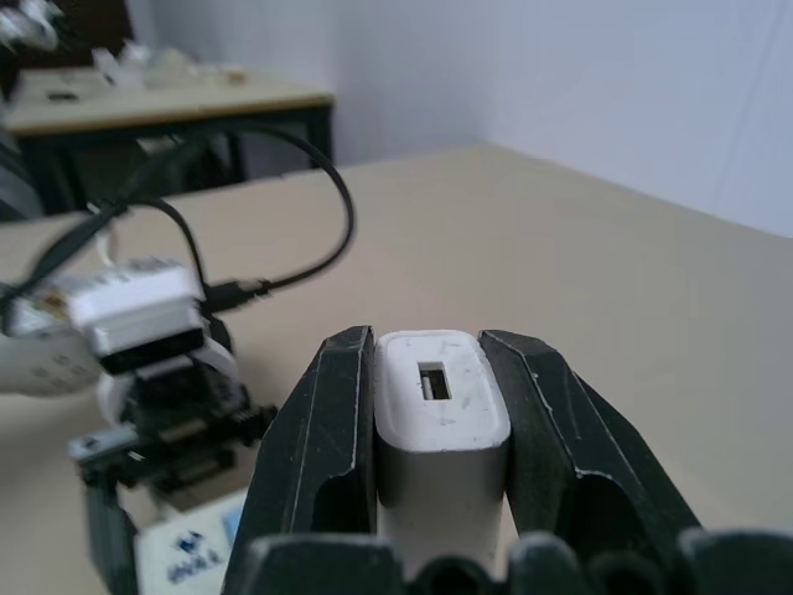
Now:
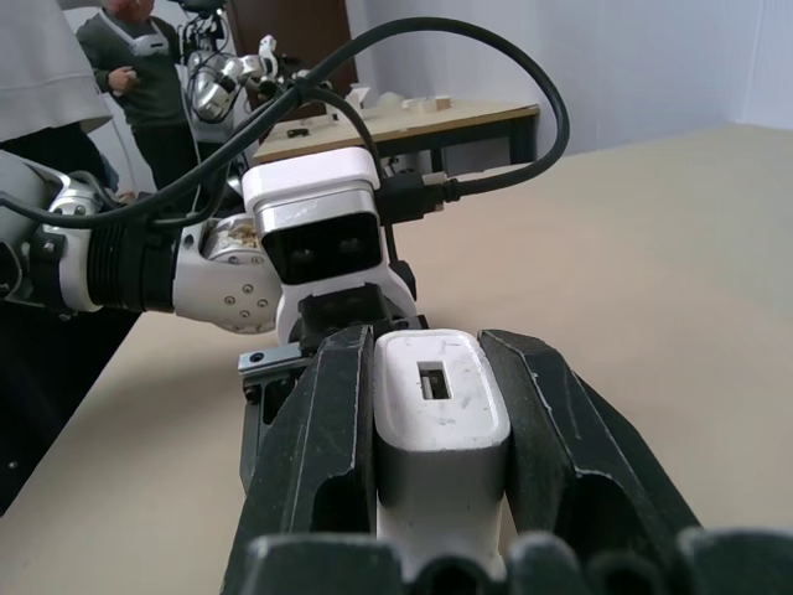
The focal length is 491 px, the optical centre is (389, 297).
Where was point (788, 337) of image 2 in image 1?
hidden
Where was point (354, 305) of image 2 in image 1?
[184, 385]
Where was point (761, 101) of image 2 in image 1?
[505, 127]
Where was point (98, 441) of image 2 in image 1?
out of view
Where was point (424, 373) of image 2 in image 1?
on the gripper
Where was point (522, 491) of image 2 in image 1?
on the gripper
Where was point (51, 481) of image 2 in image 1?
out of view
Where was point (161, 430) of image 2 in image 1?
out of view
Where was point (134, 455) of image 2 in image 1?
out of view
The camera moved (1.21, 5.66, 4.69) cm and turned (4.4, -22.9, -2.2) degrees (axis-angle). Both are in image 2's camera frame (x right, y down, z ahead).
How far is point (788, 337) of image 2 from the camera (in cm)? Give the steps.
Match in image 1: hidden, so can't triangulate
Depth by eye ~ 26.4 cm
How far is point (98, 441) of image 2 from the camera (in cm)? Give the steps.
Match in image 1: out of view, so can't triangulate
Depth by eye ~ 27.9 cm
